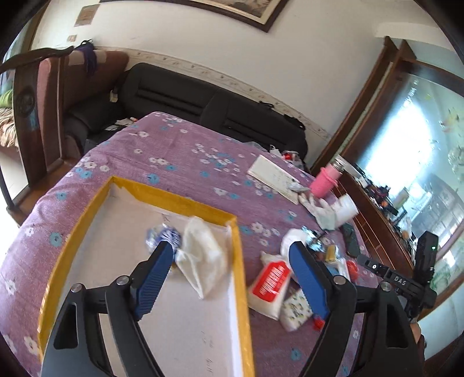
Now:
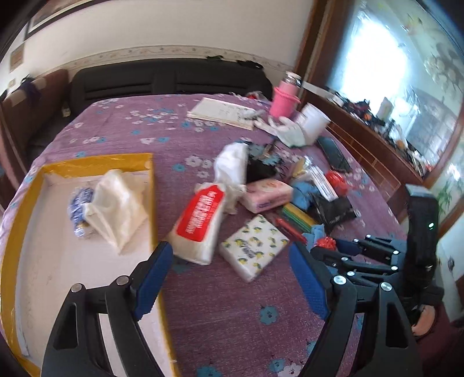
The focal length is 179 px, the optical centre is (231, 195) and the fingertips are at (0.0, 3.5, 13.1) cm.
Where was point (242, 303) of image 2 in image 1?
[281, 345]
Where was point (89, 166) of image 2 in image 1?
[171, 202]
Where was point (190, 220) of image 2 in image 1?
[264, 284]
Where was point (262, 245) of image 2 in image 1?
[303, 309]
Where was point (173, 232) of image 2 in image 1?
[250, 291]
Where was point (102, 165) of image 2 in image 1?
[185, 207]
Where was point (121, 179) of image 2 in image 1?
[212, 235]
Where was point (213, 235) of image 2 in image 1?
[281, 300]
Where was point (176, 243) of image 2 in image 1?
[251, 299]
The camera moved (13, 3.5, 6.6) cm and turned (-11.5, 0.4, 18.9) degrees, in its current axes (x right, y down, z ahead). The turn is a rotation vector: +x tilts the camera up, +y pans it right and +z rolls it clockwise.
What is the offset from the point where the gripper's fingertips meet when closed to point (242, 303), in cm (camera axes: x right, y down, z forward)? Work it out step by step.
Same point in image 1: (281, 345)
Lens distortion: too large to triangulate
Depth ≈ 16.8 cm
Right of the camera ≈ 1.2 cm
Down from the camera ≈ 11.8 cm
From the fingertips = (right, down, depth) - fingertips = (1.2, 11.8, 16.8) - (0.0, 3.5, 13.1) = (1.2, 8.3, 3.7) cm
If I closed now, would that point be between the fingertips? no
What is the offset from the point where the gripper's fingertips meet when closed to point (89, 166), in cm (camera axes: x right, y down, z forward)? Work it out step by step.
Same point in image 1: (171, 202)
Lens distortion: too large to triangulate
Depth ≈ 22.2 cm
Right of the camera ≈ -23.3 cm
Down from the camera ≈ -4.8 cm
From the fingertips = (right, down, depth) - fingertips = (-23.3, -4.8, 22.2) - (0.0, 3.5, 13.1) = (-23.3, -8.3, 9.1) cm
If I closed now, would that point be between the fingertips? no
